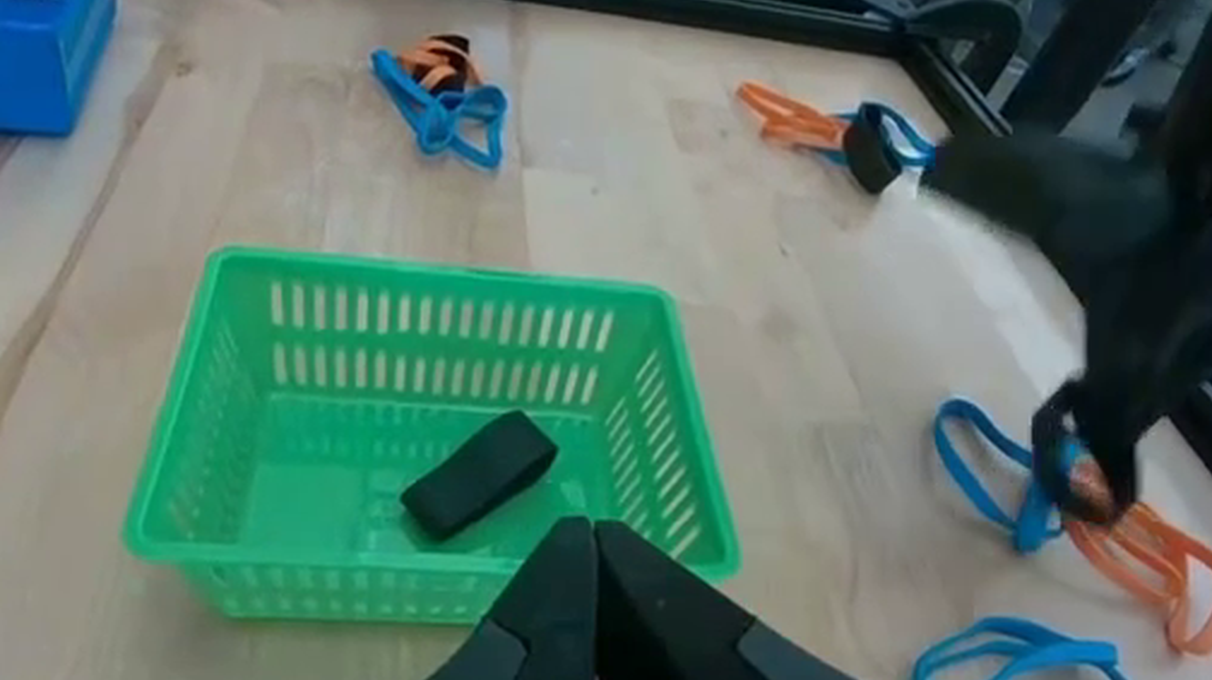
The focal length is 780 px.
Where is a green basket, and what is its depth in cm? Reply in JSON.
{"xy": [354, 356], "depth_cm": 27.2}
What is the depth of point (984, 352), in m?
0.370
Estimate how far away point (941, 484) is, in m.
0.309
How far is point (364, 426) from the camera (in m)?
0.277
